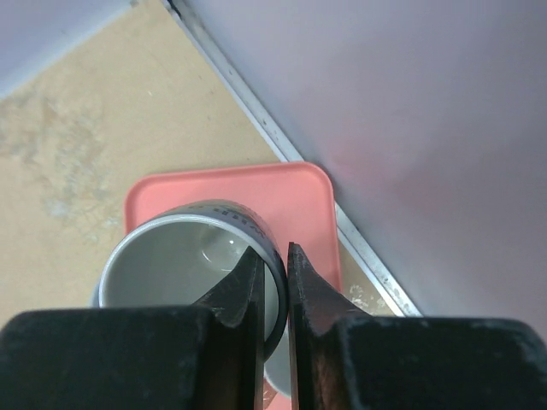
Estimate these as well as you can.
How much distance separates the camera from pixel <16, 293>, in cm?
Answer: 36.2 centimeters
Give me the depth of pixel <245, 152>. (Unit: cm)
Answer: 36.8 centimeters
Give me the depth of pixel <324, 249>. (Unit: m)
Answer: 0.350 meters
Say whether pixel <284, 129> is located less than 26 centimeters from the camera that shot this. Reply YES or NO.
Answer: NO
